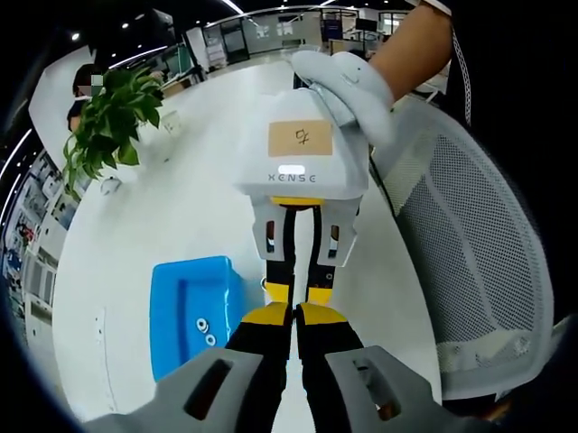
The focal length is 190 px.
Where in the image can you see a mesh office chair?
(470, 271)

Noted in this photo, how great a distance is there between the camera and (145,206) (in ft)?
1.154

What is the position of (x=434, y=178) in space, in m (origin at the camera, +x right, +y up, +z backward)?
(0.222, 0.061, -0.233)

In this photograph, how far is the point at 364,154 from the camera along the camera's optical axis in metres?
0.088

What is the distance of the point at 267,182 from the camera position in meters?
0.075

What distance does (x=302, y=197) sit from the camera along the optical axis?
3.10 inches

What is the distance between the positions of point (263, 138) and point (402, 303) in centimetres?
23.7

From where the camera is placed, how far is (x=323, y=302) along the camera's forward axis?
15.4 centimetres

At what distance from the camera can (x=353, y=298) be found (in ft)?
0.683

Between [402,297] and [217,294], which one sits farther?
[217,294]

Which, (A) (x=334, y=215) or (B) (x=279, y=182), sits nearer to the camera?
(B) (x=279, y=182)

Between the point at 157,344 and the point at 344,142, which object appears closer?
the point at 344,142

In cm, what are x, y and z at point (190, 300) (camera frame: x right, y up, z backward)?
(-14.5, -11.8, -22.2)

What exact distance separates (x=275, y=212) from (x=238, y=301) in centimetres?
12.9

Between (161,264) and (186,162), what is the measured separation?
0.309 meters

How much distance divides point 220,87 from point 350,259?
1.075 metres

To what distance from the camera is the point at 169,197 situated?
35.3cm

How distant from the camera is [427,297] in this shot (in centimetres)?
23.9
